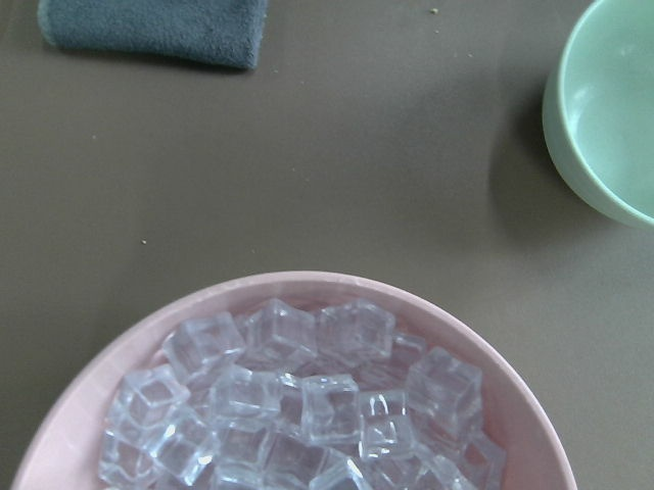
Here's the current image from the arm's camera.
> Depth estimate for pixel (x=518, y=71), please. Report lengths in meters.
~0.284 meters
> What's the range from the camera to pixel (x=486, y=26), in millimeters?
~287 millimeters
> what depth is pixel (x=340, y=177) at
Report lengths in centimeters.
~27.4 centimeters
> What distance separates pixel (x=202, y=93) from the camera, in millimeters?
~276 millimeters
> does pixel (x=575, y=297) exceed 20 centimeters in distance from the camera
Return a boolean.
true
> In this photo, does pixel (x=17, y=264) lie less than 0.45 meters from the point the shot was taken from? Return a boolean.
true
